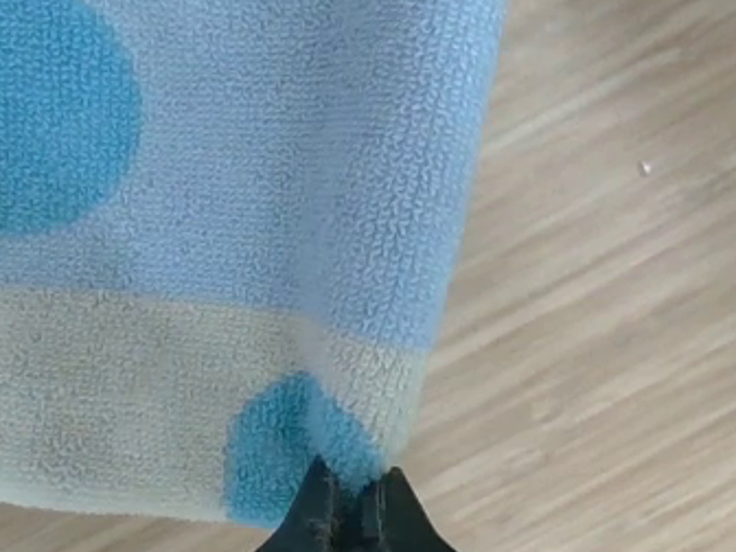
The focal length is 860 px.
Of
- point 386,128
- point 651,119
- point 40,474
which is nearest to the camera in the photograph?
point 386,128

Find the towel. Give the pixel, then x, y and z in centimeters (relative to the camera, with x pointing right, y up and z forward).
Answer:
(95, 174), at (-4.6, 1.7, 15.0)

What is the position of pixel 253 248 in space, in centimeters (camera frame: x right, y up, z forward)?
(-2.0, 0.4, 15.1)

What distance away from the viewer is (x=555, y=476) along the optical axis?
7.71 inches

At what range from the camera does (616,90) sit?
0.175m

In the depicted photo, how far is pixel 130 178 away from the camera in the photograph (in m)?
0.150

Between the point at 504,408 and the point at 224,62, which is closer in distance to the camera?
the point at 224,62

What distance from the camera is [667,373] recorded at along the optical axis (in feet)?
0.633

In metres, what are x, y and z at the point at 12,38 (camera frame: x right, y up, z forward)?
(-0.058, 0.039, 0.146)

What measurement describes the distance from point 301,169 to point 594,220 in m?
0.068

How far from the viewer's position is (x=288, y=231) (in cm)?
14.9

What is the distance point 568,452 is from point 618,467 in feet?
0.045

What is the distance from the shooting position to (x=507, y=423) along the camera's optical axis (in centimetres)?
19.1

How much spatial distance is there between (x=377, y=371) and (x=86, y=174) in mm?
61

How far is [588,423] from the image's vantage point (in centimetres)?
19.4

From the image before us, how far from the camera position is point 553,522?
0.199 meters

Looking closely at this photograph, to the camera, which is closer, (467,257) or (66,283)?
(66,283)

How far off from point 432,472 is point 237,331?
0.064 metres
